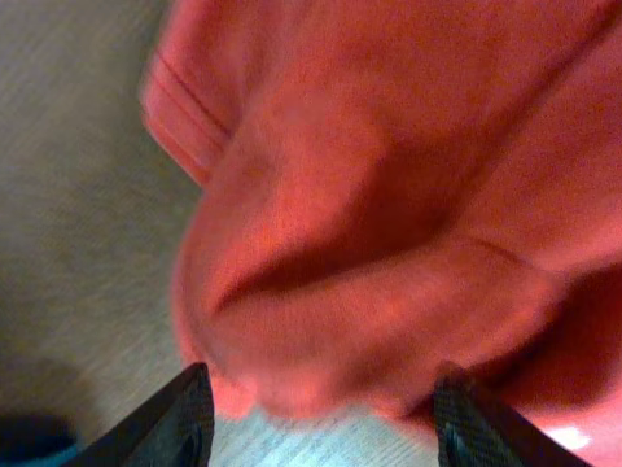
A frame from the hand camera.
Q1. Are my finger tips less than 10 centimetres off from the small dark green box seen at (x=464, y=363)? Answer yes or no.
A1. Not in frame.

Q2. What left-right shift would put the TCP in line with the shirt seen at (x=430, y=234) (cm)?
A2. Right 3.7 centimetres.

